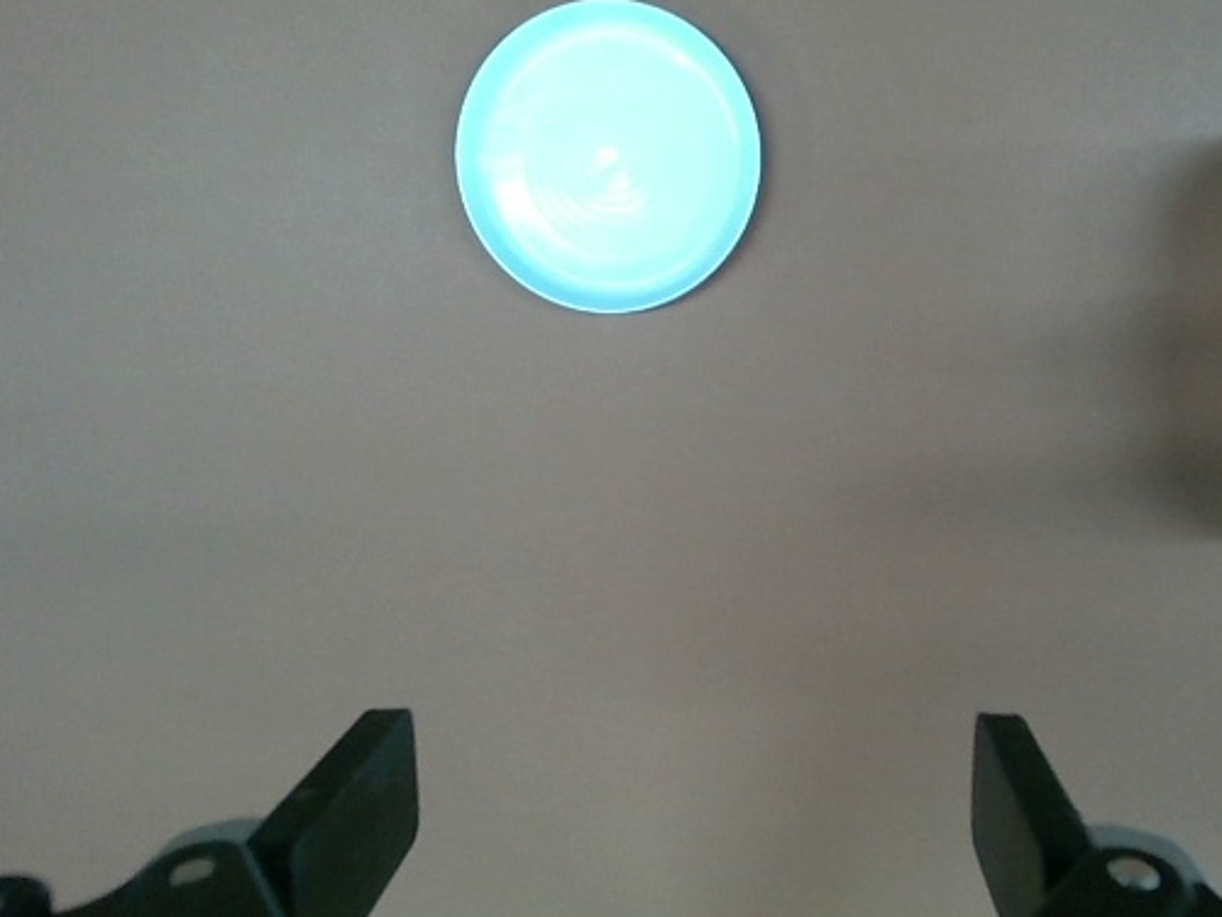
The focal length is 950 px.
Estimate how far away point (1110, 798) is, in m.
0.650
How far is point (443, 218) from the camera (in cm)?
59.5
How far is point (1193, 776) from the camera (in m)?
0.647
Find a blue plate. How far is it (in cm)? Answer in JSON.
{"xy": [612, 155], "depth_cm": 58.3}
